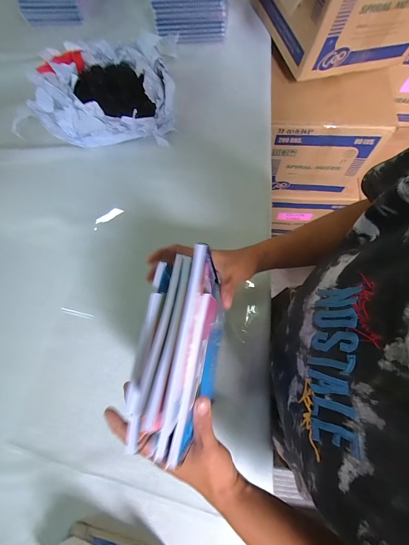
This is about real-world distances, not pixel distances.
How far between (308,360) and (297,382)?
3.3cm

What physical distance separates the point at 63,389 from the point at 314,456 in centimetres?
42.7

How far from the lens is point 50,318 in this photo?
1.648 ft

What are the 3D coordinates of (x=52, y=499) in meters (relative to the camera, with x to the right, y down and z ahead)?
(-0.240, 0.358, 0.399)

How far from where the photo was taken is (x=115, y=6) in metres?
0.872

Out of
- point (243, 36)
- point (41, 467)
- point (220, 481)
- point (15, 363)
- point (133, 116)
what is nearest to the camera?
point (220, 481)

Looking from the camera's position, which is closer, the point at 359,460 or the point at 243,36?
the point at 359,460

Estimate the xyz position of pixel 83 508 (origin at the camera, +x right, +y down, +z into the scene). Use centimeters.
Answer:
(-18.6, 36.4, 38.9)

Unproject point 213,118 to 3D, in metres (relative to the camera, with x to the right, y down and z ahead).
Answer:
(0.023, -0.405, 0.664)

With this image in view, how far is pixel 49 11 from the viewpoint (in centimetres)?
79.4

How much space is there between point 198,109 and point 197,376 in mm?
667

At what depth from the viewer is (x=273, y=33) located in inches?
28.05

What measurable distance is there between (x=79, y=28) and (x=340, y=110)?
89.9 centimetres

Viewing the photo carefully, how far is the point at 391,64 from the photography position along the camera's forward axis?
2.368 ft

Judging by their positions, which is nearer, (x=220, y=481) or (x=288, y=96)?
(x=220, y=481)

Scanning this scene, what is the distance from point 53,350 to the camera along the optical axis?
481 mm

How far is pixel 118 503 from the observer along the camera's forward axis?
390 mm

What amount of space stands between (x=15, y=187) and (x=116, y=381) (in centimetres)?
52.4

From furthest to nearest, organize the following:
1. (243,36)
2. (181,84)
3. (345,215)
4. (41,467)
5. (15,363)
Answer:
(243,36)
(181,84)
(15,363)
(41,467)
(345,215)

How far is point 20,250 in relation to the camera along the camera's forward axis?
0.564m

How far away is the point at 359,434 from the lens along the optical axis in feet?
0.578

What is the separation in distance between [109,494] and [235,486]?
25.3 centimetres

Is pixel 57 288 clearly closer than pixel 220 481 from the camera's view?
No
